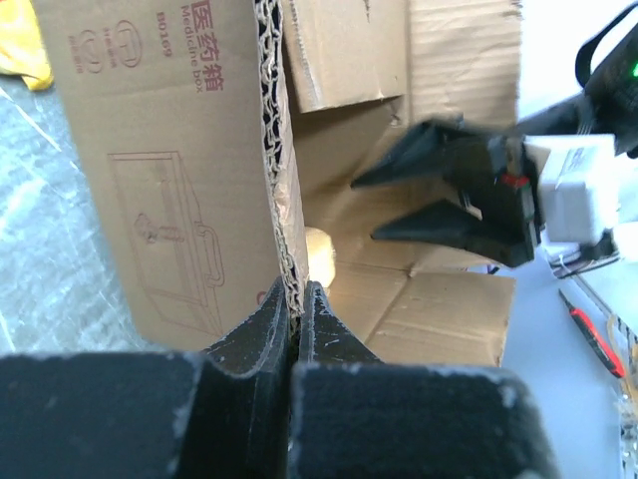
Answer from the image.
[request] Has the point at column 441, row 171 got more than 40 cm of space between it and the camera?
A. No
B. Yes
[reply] A. No
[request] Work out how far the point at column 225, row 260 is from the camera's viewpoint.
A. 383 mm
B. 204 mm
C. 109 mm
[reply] B. 204 mm
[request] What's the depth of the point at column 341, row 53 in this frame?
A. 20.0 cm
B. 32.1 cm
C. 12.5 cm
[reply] A. 20.0 cm
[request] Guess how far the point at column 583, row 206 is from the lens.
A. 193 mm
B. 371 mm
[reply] A. 193 mm
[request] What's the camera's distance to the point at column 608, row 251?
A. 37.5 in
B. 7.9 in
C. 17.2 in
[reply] B. 7.9 in
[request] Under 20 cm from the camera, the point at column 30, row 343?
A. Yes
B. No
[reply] B. No
